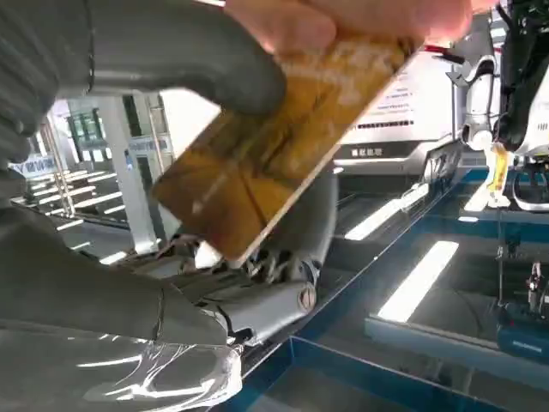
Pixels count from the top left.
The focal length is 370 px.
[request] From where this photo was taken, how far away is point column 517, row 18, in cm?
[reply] About 145.9 cm.
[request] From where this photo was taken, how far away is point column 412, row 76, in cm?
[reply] About 638.1 cm.
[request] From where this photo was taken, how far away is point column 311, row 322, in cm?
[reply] About 243.4 cm.
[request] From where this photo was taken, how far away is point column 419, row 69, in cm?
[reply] About 628.0 cm.
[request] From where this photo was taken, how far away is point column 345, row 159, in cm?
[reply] About 764.5 cm.
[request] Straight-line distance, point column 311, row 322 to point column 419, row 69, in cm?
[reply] About 540.7 cm.
